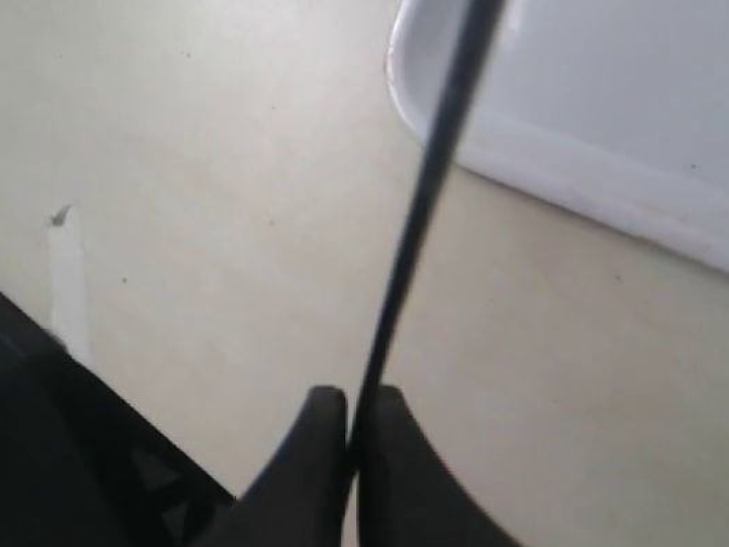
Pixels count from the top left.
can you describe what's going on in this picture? a thin, dark, stick-like object runs up through the middle of the view, with its lower end between the gripper's dark fingers. behind it is a cream-colored surface with a few small specks and a pale strip on the left. part of a white, tray-like item with a raised rim and a rounded corner shows at the upper right.
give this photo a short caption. a dark stick at a gripper's fingertips, above a pale surface with a white tray-like item in the corner.
Need to know if the surface at 80,72 is further from the camera than the rod at 432,183. Return a boolean. true
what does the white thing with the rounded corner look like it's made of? it looks like smooth, glossy plastic or enamel, though it's hard to say which.
